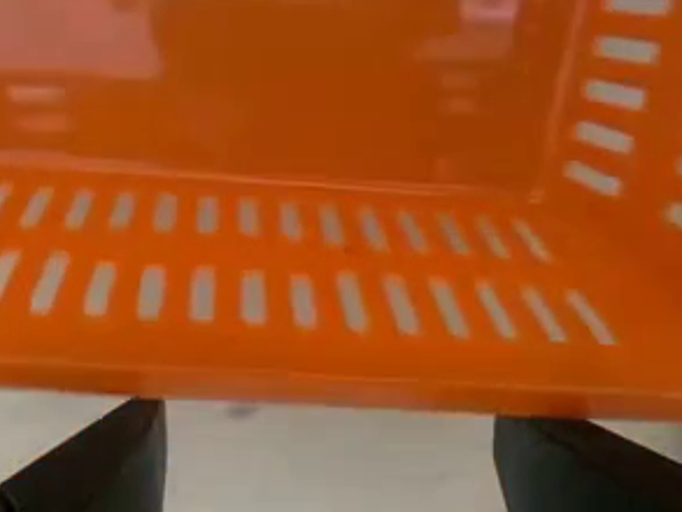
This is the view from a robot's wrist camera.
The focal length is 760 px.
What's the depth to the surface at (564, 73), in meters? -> 0.135 m.
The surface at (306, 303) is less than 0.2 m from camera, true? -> Yep.
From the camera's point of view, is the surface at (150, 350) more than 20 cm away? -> Nope.
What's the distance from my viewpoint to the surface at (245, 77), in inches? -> 5.0 in.
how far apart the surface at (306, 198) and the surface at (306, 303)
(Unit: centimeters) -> 3.6 cm.
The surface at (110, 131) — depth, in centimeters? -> 12.7 cm.
